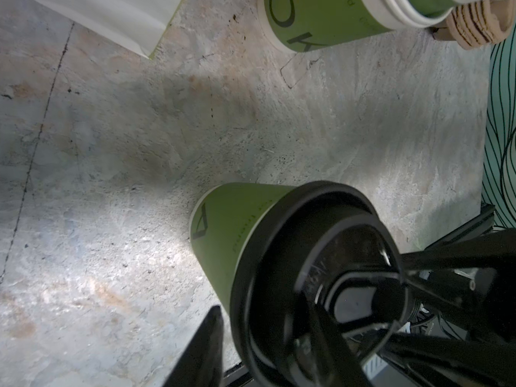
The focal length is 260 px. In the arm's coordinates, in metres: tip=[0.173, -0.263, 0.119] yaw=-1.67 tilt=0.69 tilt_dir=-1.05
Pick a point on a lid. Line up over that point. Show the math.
Lid: pixel (298, 253)
Spot straight below the gripper: (264, 315)
Gap right in the image ≈ 0.012 m
Gap up in the image ≈ 0.021 m
Image right, in the arm's axes = (cos(yaw), sin(yaw)) = (cos(-1.67), sin(-1.67)) = (-0.099, -0.995)
Image up, in the arm's axes = (-sin(yaw), cos(yaw)) = (0.995, -0.099)
Move = gap right × image right + gap up × image up = 0.012 × (-0.099, -0.995) + 0.021 × (0.995, -0.099) = (0.020, -0.014) m
New position = tip + move = (0.173, -0.263) + (0.020, -0.014) = (0.193, -0.277) m
Distance to move = √(0.020² + (-0.014)²) = 0.024 m
Lined up to begin with (within 0.02 m)? 0.024 ≥ 0.02, so no
